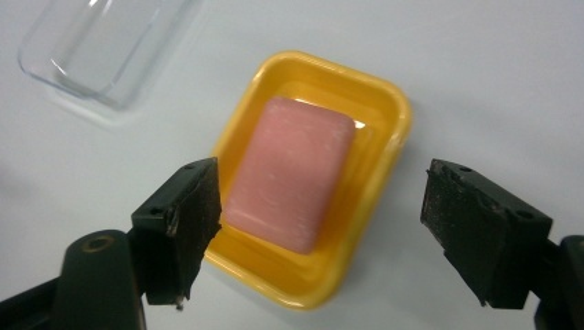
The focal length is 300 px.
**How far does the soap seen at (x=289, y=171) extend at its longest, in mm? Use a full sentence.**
The span of the soap seen at (x=289, y=171) along its longest direction is 75 mm.

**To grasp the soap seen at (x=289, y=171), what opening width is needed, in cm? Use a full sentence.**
The width across the soap seen at (x=289, y=171) works out to 4.9 cm.

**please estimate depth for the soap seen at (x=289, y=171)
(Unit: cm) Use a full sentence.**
The z-distance from the camera to the soap seen at (x=289, y=171) is 15.3 cm.

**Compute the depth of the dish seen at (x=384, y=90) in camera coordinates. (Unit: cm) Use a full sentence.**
Looking through the camera, the dish seen at (x=384, y=90) is about 16.1 cm away.

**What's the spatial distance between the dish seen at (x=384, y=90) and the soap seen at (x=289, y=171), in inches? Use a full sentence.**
The direct distance between the dish seen at (x=384, y=90) and the soap seen at (x=289, y=171) works out to 2.7 in.

